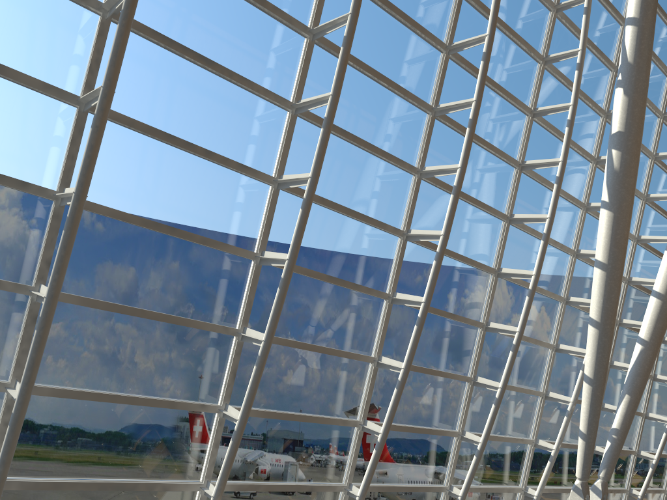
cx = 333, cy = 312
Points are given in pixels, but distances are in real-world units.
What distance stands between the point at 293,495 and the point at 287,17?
714 cm

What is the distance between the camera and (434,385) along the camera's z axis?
10948 millimetres

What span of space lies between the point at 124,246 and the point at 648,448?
1633 cm

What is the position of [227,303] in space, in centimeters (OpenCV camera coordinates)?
(-150, -13, 807)

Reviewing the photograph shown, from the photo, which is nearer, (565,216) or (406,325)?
(406,325)

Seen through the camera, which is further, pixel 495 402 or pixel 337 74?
pixel 495 402

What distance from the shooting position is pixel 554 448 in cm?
1271

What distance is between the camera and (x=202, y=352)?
7932 mm

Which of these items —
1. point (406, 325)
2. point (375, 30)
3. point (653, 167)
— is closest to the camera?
point (375, 30)

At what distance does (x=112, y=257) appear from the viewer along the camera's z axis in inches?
278

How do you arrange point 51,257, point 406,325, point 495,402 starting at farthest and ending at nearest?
point 495,402 → point 406,325 → point 51,257

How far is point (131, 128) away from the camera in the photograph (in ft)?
23.0

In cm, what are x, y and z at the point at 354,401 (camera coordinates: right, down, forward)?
(35, 151, 974)

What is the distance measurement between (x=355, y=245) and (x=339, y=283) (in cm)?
72

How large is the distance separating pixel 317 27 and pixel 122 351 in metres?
5.21

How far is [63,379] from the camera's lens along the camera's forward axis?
22.5 ft

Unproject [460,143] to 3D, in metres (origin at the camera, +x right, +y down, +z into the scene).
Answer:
(2.35, -3.12, 10.61)

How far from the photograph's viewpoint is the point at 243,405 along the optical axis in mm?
7674

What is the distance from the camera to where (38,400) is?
6.72 meters

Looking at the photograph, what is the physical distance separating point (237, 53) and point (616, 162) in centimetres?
736

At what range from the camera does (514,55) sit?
1126cm

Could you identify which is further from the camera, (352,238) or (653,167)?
(653,167)

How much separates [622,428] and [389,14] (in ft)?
31.1
